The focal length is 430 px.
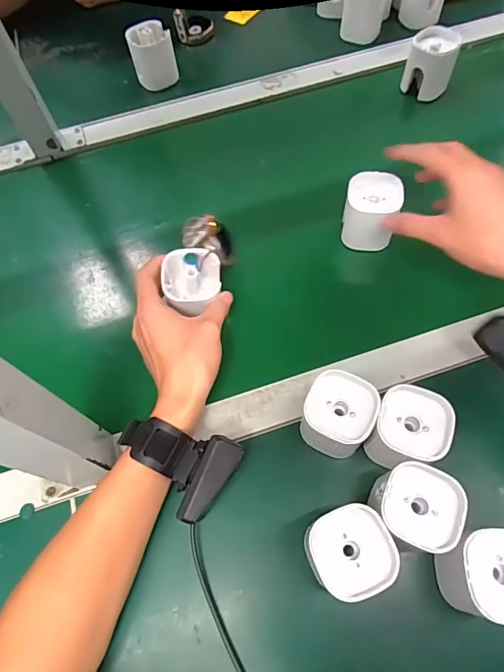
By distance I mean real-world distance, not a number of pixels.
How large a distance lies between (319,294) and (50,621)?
0.410m

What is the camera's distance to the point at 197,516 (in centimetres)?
33.4

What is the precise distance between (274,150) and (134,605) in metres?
0.575

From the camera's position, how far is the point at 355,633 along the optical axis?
340 millimetres

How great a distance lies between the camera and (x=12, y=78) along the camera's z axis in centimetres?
48.2

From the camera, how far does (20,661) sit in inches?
10.44

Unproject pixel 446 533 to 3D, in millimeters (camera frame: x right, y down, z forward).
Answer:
(134, 135, 295)

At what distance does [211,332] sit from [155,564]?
195 mm

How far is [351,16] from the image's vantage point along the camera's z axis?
2.054 feet

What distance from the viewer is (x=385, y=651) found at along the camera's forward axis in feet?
1.095

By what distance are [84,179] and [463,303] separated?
523mm

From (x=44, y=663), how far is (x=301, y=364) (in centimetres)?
36.6

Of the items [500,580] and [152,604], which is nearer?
[500,580]

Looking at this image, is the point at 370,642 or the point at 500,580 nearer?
the point at 500,580

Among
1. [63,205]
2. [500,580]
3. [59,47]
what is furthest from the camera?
[59,47]

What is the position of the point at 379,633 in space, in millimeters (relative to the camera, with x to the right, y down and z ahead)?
(100, 234, 339)

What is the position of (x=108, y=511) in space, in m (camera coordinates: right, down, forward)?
(-0.103, 0.127, 0.311)

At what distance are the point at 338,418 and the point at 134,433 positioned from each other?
15.8 cm

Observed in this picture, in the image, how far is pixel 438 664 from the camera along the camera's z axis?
1.066ft

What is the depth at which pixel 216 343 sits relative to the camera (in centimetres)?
36.6

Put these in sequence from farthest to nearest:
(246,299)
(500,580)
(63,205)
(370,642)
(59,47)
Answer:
(59,47) > (63,205) > (246,299) > (370,642) > (500,580)

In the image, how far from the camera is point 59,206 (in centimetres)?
57.4

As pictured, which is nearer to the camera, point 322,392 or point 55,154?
point 322,392
